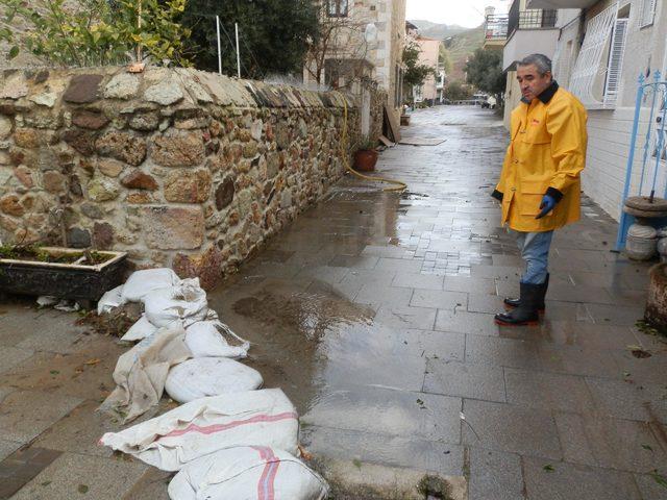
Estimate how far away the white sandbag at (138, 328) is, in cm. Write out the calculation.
Opposite edges: (121, 341), (145, 316)
True size ≈ 22.3 cm
Apparent size = √((145 - 121)² + (341 - 316)²) = 35 px
Focal length ≈ 550 px
Depth = focal length × true size / apparent size = 550 × 22.3 / 35 = 350.4 cm
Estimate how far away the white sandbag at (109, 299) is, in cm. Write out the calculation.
Opposite edges: (122, 284), (97, 314)
True size ≈ 27.0 cm
Apparent size = √((122 - 97)² + (314 - 284)²) = 39 px
Depth = focal length × true size / apparent size = 550 × 27.0 / 39 = 380.8 cm
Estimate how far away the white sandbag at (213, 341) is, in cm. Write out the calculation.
Opposite edges: (184, 339), (250, 342)
True size ≈ 39.3 cm
Apparent size = √((250 - 184)² + (342 - 339)²) = 66 px
Depth = focal length × true size / apparent size = 550 × 39.3 / 66 = 327.5 cm
